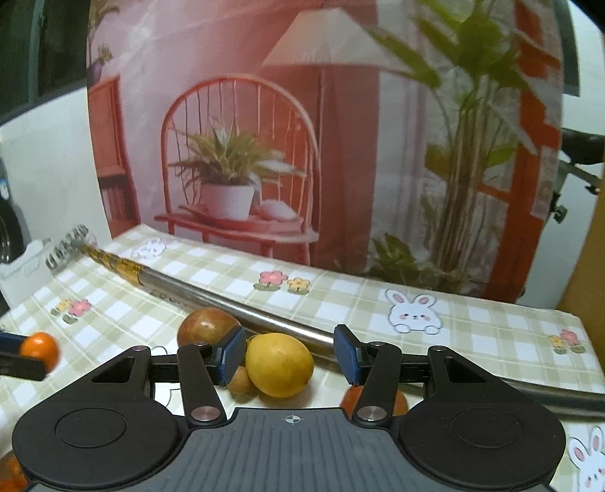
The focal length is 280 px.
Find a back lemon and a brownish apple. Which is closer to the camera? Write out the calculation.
Back lemon: pixel (280, 366), depth ≈ 25.0 cm
Brownish apple: pixel (204, 328), depth ≈ 27.5 cm
Depths: 25.0 < 27.5
Answer: back lemon
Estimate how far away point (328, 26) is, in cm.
43.3
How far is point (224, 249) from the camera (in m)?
0.565
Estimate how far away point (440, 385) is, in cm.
6.4
